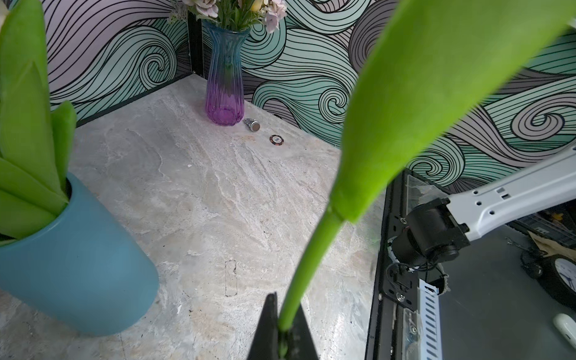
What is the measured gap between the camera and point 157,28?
573mm

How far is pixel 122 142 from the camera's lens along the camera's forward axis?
18.13 inches

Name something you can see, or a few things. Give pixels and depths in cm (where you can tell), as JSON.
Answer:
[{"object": "blue vase", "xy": [70, 266], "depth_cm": 15.7}, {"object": "metal cap", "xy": [253, 125], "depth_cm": 58.7}, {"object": "round chip", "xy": [277, 140], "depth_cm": 60.3}, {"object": "glass vase", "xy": [226, 75]}]

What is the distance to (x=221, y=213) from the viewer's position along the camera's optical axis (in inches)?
16.52

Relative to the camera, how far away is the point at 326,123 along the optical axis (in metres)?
0.700

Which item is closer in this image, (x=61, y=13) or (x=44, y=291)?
(x=44, y=291)

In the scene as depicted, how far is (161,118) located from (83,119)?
173 millimetres

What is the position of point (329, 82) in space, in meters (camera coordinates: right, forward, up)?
(0.124, 0.620, 0.270)

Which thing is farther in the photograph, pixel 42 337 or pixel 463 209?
pixel 463 209

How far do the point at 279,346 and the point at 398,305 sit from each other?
1.393 ft

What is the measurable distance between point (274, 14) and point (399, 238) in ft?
1.640

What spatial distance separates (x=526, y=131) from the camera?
514mm

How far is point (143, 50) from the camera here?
0.560 metres

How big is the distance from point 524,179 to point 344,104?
0.430 meters

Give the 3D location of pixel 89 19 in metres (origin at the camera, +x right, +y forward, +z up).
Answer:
(-0.425, 0.433, 0.323)

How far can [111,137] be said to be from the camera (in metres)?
0.459

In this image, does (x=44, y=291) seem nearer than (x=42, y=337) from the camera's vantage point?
Yes

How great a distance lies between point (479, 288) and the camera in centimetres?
47.0
